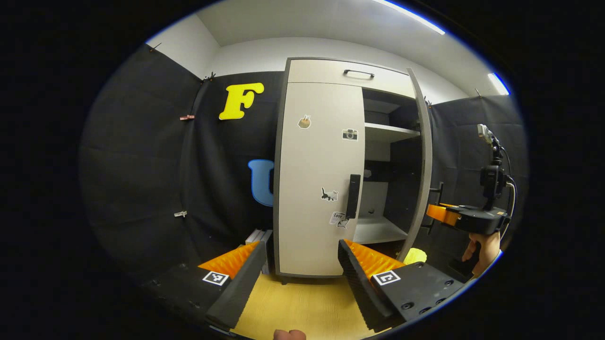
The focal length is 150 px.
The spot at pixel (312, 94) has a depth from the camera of 0.42 m.
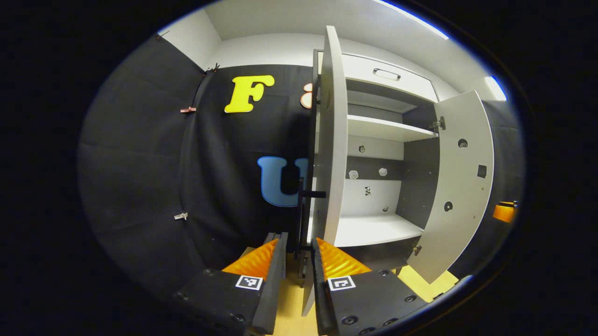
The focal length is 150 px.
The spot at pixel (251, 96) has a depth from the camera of 0.55 m.
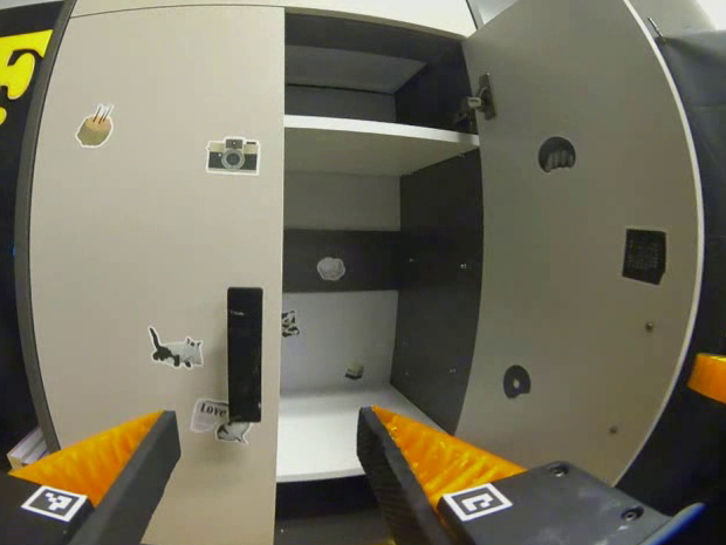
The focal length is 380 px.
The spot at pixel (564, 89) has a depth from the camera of 0.27 m.
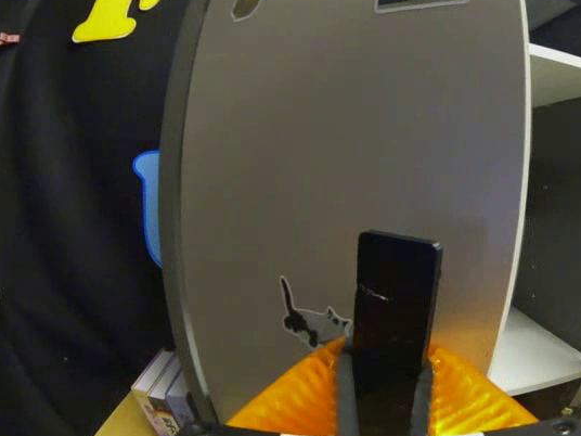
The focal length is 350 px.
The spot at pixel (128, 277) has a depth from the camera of 0.41 m.
